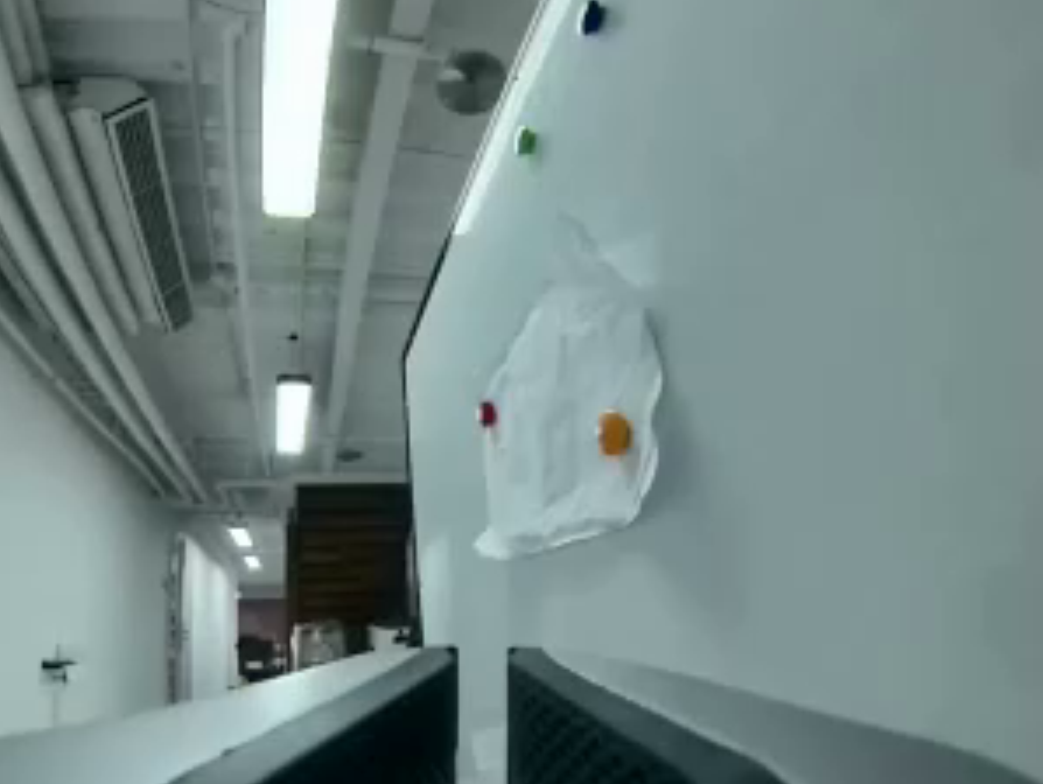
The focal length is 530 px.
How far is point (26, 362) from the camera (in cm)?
246.1
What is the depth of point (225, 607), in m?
4.336
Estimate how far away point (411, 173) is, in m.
2.139
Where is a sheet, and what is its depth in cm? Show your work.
Location: (572, 421)
Endpoints: (570, 236), (570, 544)
Span in the image = 544 - 236 = 308 px
Physical span ≈ 23.9 cm
Distance = focal length · physical span / span in the image = 530 · 23.9 / 308 = 41.1 cm
